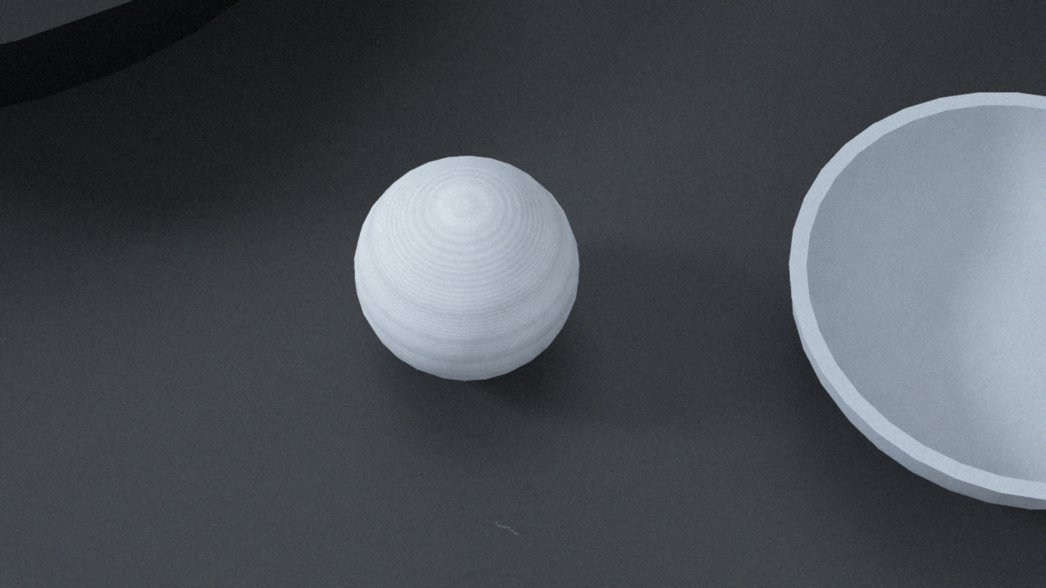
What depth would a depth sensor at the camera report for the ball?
It's roughly 30.3 centimetres from the lens.
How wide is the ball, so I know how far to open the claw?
roughly 3.9 centimetres
